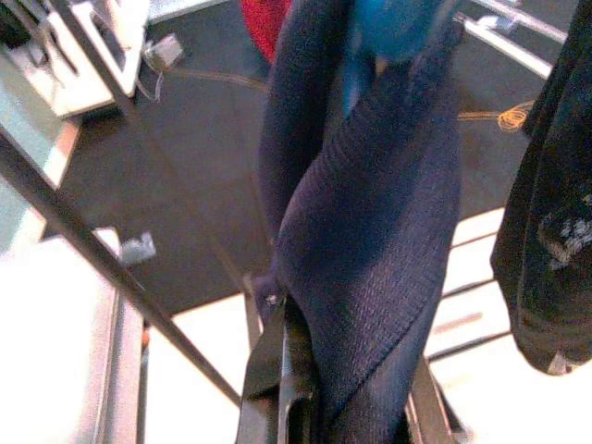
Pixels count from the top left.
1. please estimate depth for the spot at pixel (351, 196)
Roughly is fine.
6 centimeters, roughly.
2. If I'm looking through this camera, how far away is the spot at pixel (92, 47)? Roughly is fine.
Depth: 48 centimeters.
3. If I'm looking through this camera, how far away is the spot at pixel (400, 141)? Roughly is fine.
Around 6 centimeters.
